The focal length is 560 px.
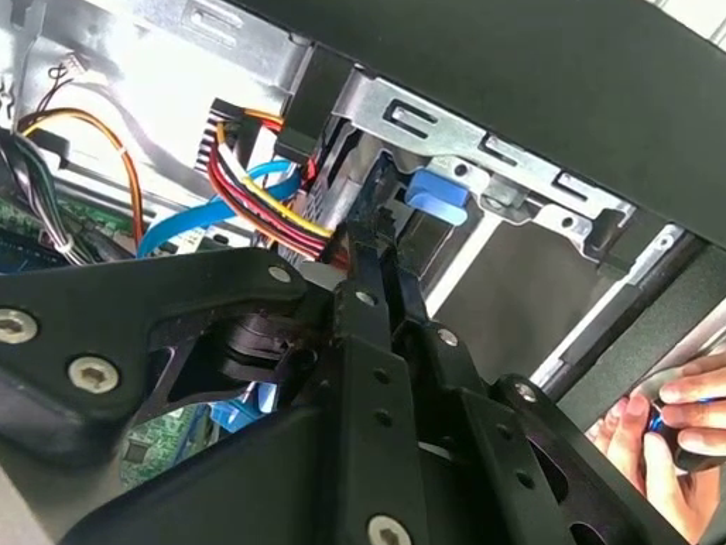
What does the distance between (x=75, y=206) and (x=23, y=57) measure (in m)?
0.10

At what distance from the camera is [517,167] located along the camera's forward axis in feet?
0.45

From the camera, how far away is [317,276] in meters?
0.13

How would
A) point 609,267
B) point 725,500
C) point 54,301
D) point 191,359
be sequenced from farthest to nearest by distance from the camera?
1. point 725,500
2. point 609,267
3. point 191,359
4. point 54,301

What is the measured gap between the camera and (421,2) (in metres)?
0.11

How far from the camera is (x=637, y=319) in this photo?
16.1 cm

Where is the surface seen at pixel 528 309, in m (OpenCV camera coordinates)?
(0.063, 0.014, 0.215)

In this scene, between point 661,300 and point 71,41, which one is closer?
point 661,300

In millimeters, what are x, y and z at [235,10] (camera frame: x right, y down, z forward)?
(-26, -52, 113)

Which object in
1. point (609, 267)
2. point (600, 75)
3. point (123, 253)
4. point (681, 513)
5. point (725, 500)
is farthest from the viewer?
point (725, 500)

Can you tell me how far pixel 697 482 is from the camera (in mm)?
428

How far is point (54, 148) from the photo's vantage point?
284 mm

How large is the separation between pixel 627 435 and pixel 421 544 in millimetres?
403

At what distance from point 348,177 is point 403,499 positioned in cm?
11.1

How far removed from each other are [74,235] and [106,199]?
7.2cm

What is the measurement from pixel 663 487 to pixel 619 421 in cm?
5.2

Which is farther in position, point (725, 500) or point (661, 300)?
point (725, 500)

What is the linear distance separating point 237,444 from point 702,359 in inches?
16.55

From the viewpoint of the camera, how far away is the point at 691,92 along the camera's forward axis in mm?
127

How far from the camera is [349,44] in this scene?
11.6 cm

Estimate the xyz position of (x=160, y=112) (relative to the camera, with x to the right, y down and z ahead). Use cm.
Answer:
(-10.4, -8.2, 28.6)

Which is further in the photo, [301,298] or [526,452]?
[301,298]

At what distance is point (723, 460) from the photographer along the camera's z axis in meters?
0.40
